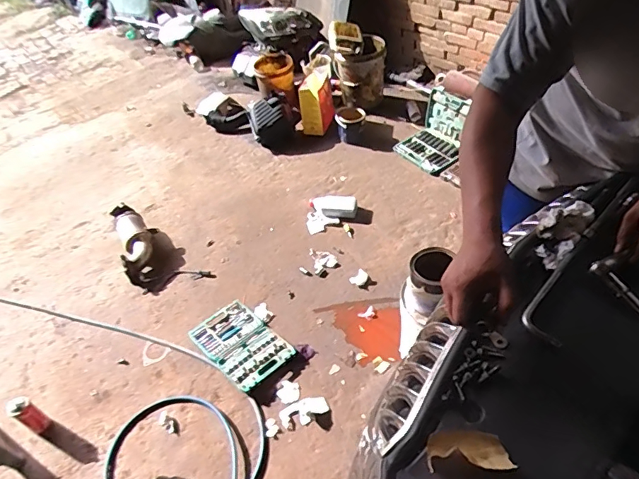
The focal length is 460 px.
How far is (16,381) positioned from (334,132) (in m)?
1.986

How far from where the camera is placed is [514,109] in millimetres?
733

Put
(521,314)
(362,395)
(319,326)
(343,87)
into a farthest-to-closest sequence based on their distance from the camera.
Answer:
(343,87)
(319,326)
(362,395)
(521,314)

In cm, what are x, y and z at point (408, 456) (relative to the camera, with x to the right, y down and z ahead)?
(12.0, 29.0, 61.4)

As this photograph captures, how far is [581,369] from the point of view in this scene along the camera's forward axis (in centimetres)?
65.7

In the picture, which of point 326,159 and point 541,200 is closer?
point 541,200

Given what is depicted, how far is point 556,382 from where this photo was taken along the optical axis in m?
0.646

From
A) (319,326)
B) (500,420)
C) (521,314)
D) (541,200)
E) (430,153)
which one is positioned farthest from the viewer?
(430,153)

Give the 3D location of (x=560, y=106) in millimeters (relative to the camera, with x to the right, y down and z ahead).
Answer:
(479, -265, 909)

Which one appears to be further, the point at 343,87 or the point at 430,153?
the point at 343,87

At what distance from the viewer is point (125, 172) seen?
273.6 cm

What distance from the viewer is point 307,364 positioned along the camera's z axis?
169.8 centimetres

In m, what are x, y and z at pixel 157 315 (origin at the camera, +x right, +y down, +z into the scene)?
(-0.677, 0.319, 1.920)

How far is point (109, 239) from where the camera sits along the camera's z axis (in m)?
2.292

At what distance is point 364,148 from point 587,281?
190.5cm

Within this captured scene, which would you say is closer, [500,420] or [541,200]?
[500,420]

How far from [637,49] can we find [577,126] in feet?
0.577

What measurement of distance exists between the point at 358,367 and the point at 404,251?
62.4cm

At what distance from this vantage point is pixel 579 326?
701 millimetres

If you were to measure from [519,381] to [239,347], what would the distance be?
1267 mm

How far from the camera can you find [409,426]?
0.639 meters

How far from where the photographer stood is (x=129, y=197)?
2.545 metres

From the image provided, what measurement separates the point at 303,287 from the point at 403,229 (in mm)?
544
